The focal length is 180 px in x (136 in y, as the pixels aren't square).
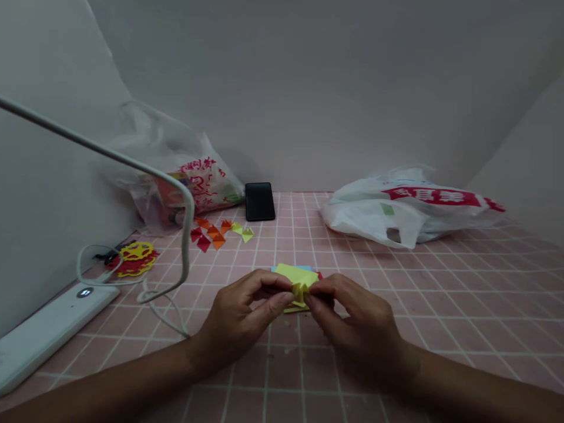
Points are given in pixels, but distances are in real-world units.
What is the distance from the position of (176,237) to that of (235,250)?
0.160m

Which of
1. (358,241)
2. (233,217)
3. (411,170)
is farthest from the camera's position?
(411,170)

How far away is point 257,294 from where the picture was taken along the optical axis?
223 millimetres

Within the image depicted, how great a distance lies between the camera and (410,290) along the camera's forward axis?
11.97 inches

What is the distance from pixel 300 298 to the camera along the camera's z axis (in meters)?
0.199

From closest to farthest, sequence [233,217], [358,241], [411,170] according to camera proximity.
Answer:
[358,241], [233,217], [411,170]

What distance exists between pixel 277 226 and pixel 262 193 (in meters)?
0.144

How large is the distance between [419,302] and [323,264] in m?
0.157

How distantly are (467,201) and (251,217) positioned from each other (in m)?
0.435

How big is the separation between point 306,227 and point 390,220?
0.179 m

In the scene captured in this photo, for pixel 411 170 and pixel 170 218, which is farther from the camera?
pixel 411 170

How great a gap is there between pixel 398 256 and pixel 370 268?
7.5cm

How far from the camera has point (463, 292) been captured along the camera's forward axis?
30.4cm

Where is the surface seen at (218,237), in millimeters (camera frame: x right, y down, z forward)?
(-143, 78, 403)

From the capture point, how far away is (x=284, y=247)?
0.391 metres

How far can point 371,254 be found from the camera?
14.76 inches

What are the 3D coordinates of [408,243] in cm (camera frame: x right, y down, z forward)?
(22.1, 7.5, 32.8)

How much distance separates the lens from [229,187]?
0.477 meters

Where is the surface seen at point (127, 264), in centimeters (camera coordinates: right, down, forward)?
(-30.0, 13.7, 33.8)

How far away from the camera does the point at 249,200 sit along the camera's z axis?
515 mm

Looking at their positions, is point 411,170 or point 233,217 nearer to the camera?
point 233,217

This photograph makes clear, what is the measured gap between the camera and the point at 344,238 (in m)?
0.420
